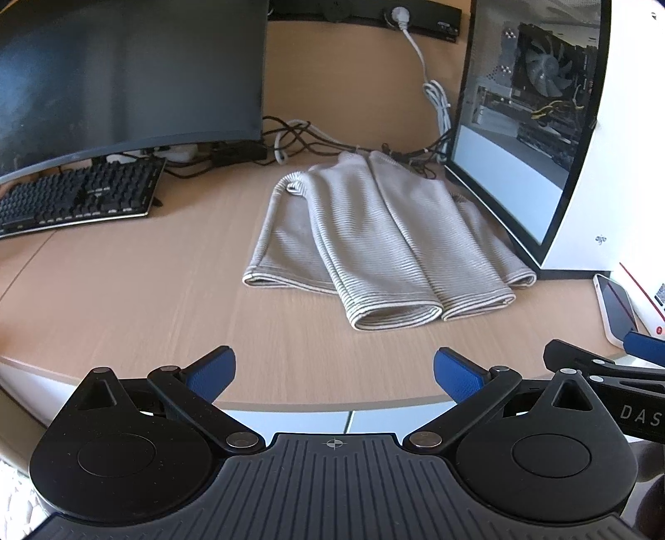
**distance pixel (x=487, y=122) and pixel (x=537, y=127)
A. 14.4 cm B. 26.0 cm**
A. 14.4 cm

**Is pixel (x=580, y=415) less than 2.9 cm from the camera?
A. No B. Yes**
A. No

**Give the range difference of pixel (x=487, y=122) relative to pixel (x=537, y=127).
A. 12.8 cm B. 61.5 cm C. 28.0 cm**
A. 12.8 cm

